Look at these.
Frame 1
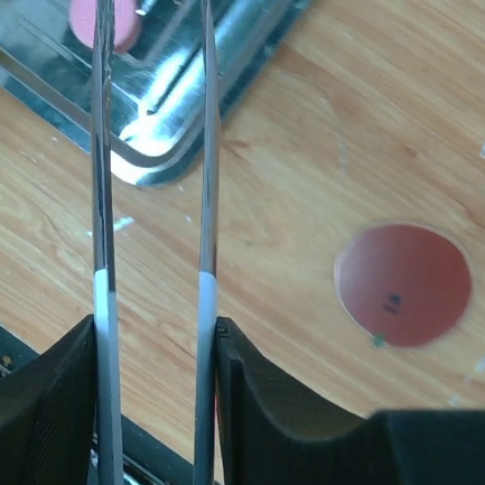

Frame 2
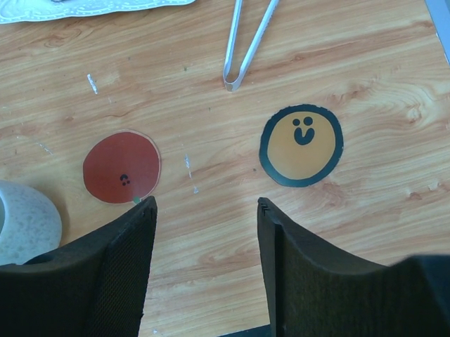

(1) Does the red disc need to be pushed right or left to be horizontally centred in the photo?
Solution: right
